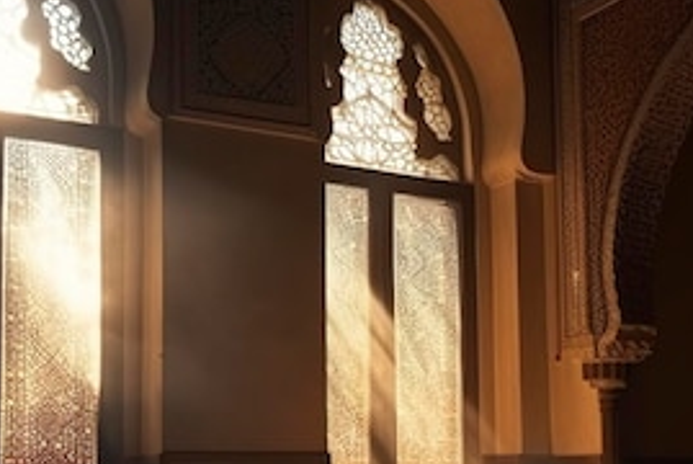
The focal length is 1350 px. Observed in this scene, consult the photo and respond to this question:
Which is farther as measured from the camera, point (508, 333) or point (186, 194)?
point (508, 333)

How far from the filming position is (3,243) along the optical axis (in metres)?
5.70

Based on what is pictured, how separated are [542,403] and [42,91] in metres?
2.83

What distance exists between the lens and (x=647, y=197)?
6402 mm

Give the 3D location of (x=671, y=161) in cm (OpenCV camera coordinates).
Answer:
(154, -34, 638)

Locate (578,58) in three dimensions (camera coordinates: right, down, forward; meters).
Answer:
(1.15, -0.86, 6.71)

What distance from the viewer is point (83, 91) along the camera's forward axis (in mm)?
6050

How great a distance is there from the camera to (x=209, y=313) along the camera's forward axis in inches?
223

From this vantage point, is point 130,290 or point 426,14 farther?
point 426,14

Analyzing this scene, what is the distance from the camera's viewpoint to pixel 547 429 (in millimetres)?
6691

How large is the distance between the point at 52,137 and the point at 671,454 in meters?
3.42

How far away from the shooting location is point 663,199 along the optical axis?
22.2 feet

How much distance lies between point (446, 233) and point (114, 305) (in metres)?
1.88

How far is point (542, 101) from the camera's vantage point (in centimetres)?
684

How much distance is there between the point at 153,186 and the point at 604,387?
7.78 feet

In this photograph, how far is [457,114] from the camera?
710cm

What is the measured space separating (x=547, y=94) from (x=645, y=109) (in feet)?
2.42

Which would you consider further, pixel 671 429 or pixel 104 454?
pixel 671 429

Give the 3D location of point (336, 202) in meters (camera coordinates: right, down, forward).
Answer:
(-0.05, -0.14, 6.64)

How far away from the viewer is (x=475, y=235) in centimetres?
695

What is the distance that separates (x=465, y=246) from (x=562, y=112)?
0.84 metres
